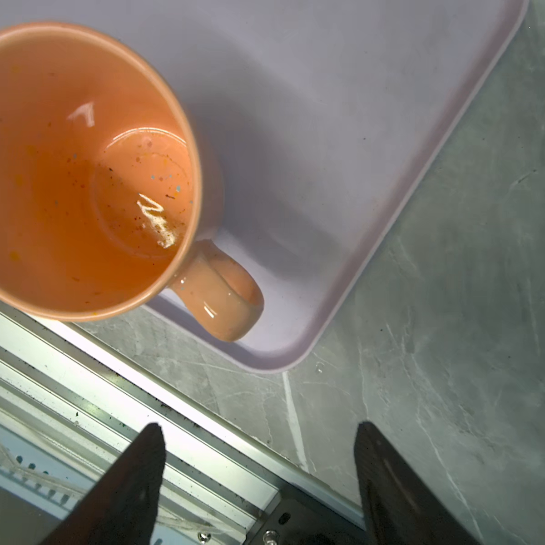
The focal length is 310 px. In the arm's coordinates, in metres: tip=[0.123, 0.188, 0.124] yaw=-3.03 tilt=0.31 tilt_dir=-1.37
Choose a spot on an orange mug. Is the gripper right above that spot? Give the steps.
Orange mug: pixel (74, 190)
Spot straight below the gripper: (260, 316)
Gap right in the picture ≈ -0.089 m
Gap up in the picture ≈ 0.074 m
Picture right, in the arm's axes = (cos(yaw), sin(yaw)) = (cos(-3.03), sin(-3.03)) = (-0.994, -0.111)
Picture up, in the arm's axes = (-sin(yaw), cos(yaw)) = (0.111, -0.994)
Move = gap right * picture right + gap up * picture up = -0.089 * (-0.994, -0.111) + 0.074 * (0.111, -0.994) = (0.097, -0.064) m
Goal = tip + move = (0.123, 0.188) + (0.097, -0.064) = (0.220, 0.124) m
Length of the move = sqrt(0.097^2 + (-0.064)^2) = 0.116 m
Lined up (within 0.02 m)? 0.116 >= 0.02, so no
